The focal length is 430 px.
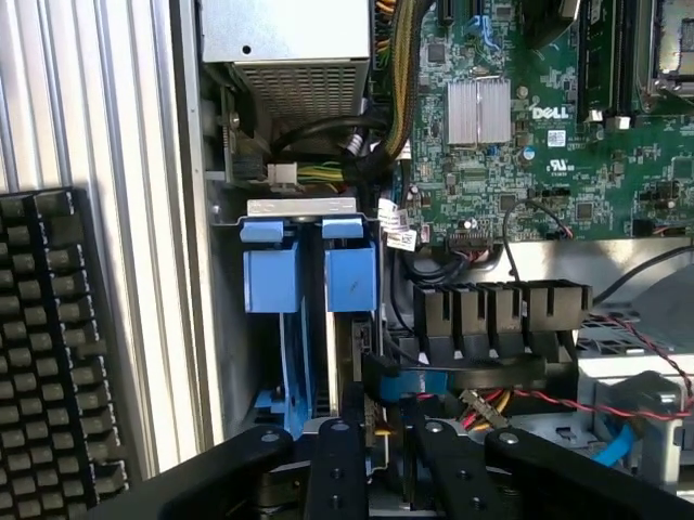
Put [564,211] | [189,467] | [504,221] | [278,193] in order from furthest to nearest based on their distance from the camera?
[564,211]
[504,221]
[278,193]
[189,467]

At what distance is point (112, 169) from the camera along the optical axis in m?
0.327

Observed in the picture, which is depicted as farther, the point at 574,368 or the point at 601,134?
the point at 601,134

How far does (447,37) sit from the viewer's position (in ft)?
0.980

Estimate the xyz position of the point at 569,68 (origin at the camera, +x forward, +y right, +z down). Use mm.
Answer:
(304, 161, -141)

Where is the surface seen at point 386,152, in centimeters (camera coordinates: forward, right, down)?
(23.7, 2.2, -6.3)

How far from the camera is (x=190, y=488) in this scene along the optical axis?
0.265 feet

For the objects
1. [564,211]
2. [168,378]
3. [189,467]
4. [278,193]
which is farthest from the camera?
[168,378]

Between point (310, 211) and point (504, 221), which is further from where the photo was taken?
point (504, 221)

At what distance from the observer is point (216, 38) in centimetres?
15.7

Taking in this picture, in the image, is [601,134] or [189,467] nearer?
[189,467]

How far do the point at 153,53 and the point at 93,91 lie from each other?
2.11 inches

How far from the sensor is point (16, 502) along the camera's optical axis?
0.326m

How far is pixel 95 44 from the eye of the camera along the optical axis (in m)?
0.315

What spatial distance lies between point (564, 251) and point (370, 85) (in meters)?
0.195

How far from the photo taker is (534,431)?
24.9 centimetres

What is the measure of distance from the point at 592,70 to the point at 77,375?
1.396 feet

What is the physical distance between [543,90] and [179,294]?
31.6cm

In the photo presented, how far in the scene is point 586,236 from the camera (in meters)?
0.320

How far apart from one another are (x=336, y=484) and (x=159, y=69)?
0.334 meters

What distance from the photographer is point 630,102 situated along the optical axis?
0.301 m

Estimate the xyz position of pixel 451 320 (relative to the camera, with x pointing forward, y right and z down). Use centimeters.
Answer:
(24.8, 6.1, 3.2)

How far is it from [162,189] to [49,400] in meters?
0.180
